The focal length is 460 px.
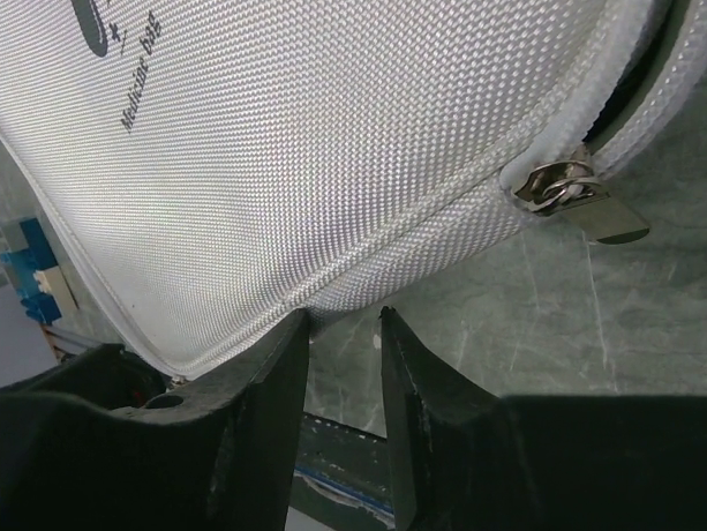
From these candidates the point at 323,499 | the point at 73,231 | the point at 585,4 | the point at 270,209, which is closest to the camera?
the point at 585,4

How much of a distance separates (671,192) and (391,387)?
0.11 m

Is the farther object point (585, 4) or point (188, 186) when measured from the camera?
point (188, 186)

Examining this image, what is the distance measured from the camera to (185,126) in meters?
0.14

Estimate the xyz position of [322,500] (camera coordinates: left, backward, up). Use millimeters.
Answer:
(25, -366, -189)

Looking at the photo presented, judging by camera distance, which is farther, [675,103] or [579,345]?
[579,345]

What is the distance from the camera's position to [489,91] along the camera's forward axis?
3.51 inches

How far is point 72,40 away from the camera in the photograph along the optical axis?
0.506 ft

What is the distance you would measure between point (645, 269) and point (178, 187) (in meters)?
0.16

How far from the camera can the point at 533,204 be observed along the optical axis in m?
0.09

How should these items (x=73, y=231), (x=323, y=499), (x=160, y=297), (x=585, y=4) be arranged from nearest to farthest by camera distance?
1. (x=585, y=4)
2. (x=160, y=297)
3. (x=73, y=231)
4. (x=323, y=499)

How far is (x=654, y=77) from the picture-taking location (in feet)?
0.27

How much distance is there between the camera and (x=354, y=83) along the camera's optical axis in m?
0.10

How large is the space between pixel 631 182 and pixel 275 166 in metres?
0.12

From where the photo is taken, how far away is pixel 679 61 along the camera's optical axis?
7.9 centimetres

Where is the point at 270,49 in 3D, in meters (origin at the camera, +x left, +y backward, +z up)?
(0.021, -0.112, 0.054)

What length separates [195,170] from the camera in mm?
145

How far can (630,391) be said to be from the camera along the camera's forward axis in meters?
0.17

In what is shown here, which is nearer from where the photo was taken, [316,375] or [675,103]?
[675,103]

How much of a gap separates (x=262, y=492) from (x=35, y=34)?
180mm

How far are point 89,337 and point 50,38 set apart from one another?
0.55 meters

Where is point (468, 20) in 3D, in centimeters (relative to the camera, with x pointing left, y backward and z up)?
(-2.2, -8.7, 4.8)

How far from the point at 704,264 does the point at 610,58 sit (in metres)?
0.10
